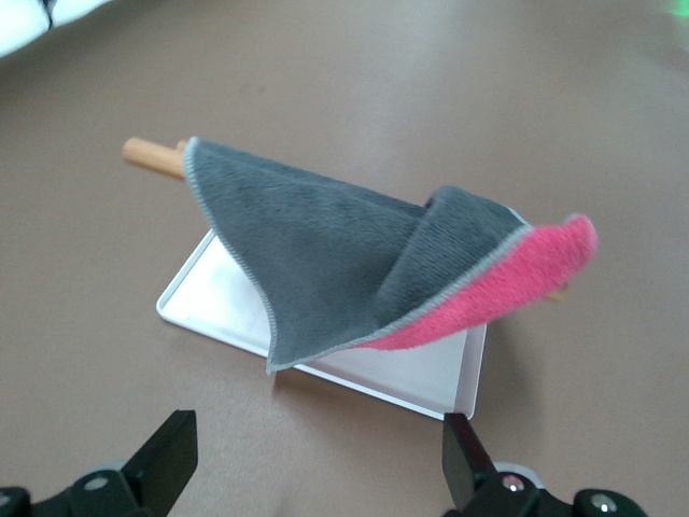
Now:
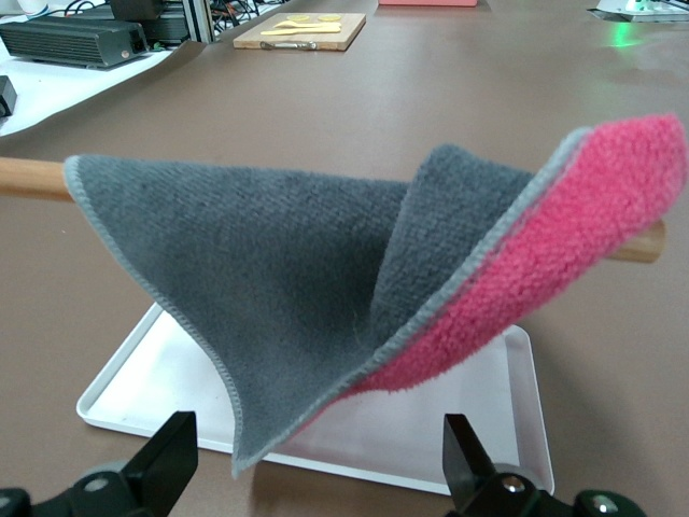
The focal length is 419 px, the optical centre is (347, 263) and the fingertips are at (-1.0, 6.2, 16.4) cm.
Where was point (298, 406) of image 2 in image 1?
[317, 338]
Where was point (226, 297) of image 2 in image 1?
[281, 263]
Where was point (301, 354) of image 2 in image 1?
[324, 306]
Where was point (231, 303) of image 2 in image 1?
[284, 267]
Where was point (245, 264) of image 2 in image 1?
[300, 250]
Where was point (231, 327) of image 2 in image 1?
[280, 280]
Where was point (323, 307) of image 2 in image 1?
[345, 282]
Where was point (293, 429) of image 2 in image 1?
[315, 357]
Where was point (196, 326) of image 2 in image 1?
[255, 275]
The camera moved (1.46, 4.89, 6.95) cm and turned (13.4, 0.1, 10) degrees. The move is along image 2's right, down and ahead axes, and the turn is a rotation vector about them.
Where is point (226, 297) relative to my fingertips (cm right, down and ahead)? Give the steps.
Same point in image 1: (281, 263)
Lens distortion: small
Without the rotation = (281, 263) rotated by (-13.4, -0.1, -10) degrees = (288, 374)
Disparity in y = 374 - 297 = 77 px
Pixels from centre = 374 - 263 = 111 px
Depth = (focal length · move down - pixels from centre · move ahead) / disparity = (419 · 4.89 - 111 · 6.95) / 77 = (2048.91 - 771.45) / 77 = 1277.46 / 77 = 16.6 cm
Right of the camera = (x - centre x) · depth / focal length = (226 - 347) · 16.6 / 419 = -4.8 cm
Down from the camera = (y - centre y) · depth / focal length = (297 - 263) · 16.6 / 419 = 1.3 cm
Offset = (right, down, depth) - fingertips = (-4.8, 1.3, 16.6) - (-1.0, 6.2, 16.4) = (-3.8, -4.9, 0.2) cm
Between the fingers? no
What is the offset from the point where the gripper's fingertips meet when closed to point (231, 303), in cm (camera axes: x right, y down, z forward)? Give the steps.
Same point in image 1: (284, 267)
Lens distortion: small
Without the rotation = (284, 267) rotated by (-13.4, -0.1, -10) degrees = (292, 378)
Disparity in y = 378 - 303 = 75 px
Pixels from centre = 378 - 263 = 115 px
Depth = (focal length · move down - pixels from centre · move ahead) / disparity = (419 · 4.89 - 115 · 6.95) / 75 = (2048.91 - 799.25) / 75 = 1249.66 / 75 = 16.7 cm
Right of the camera = (x - centre x) · depth / focal length = (231 - 347) · 16.7 / 419 = -4.6 cm
Down from the camera = (y - centre y) · depth / focal length = (303 - 263) · 16.7 / 419 = 1.6 cm
Offset = (right, down, depth) - fingertips = (-4.6, 1.6, 16.7) - (-1.0, 6.2, 16.4) = (-3.6, -4.6, 0.3) cm
Between the fingers? no
